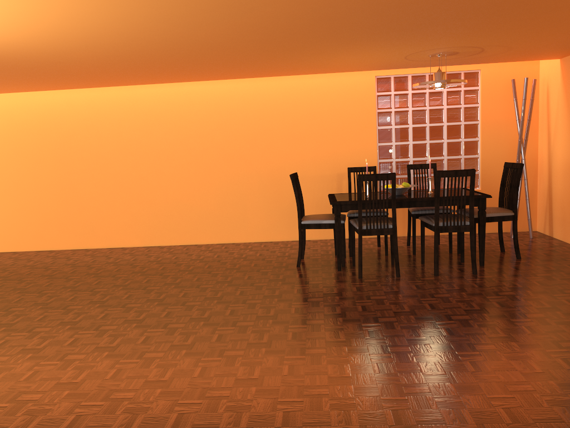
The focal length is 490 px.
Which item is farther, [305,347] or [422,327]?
[422,327]

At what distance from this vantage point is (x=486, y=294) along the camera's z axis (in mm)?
3259

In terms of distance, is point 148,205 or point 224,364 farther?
point 148,205

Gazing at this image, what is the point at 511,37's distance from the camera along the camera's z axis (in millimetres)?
3476

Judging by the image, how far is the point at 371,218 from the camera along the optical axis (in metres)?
3.76

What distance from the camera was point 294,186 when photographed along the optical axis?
13.7ft

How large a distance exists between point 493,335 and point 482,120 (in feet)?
10.5

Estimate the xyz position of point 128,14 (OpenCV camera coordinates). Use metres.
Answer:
(-0.77, -0.98, 2.42)

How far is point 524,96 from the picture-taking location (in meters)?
4.73

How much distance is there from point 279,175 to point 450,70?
2090 millimetres

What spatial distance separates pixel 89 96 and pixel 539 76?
15.6 ft

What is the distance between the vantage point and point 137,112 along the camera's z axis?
211 inches

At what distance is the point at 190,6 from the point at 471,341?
2163 millimetres

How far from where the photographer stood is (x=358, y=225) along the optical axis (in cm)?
377

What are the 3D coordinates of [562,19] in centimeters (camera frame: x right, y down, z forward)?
(170, -119, 302)

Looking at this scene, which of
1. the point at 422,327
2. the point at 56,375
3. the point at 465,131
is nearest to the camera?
the point at 56,375

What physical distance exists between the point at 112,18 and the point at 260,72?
2166 millimetres

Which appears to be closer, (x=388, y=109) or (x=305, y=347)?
(x=305, y=347)

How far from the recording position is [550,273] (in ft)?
12.0

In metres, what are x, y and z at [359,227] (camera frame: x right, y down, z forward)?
(0.57, 0.10, 3.77)

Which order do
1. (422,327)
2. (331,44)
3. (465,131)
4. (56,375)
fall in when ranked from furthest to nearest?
1. (465,131)
2. (331,44)
3. (422,327)
4. (56,375)

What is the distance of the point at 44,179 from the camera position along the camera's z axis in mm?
5536

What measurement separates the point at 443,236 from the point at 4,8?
439cm
